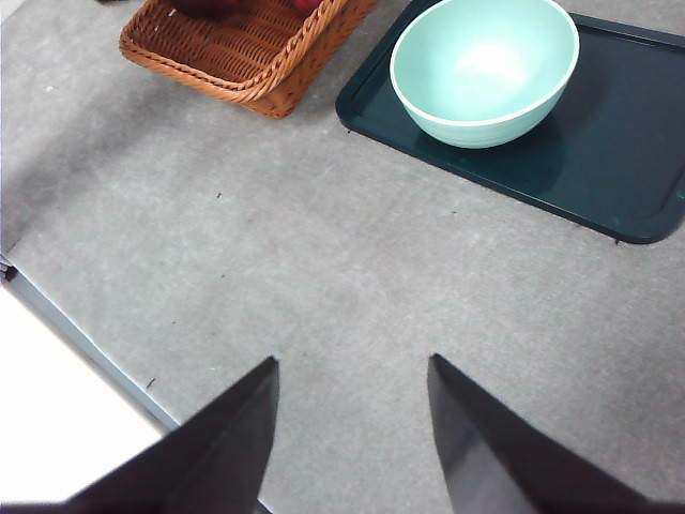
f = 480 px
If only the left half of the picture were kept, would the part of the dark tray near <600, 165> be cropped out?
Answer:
yes
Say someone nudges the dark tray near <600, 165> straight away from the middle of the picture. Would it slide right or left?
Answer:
right
